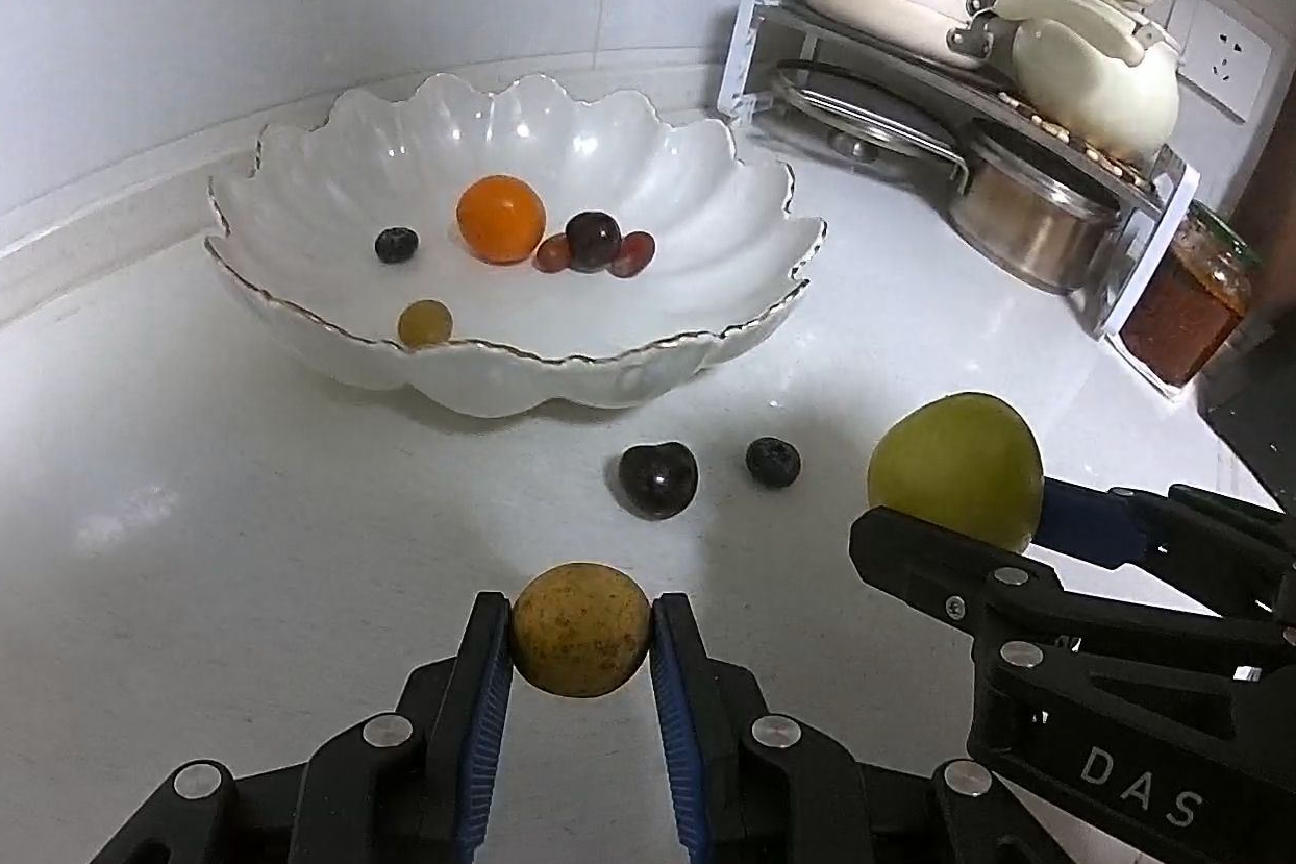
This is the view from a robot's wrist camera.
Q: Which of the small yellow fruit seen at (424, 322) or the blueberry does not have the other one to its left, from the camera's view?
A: the small yellow fruit
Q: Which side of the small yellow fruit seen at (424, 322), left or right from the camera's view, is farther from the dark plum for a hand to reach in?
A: left
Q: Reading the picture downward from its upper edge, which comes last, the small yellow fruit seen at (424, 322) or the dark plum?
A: the dark plum
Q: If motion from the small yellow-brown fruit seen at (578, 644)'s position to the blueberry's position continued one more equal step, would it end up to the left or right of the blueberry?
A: right
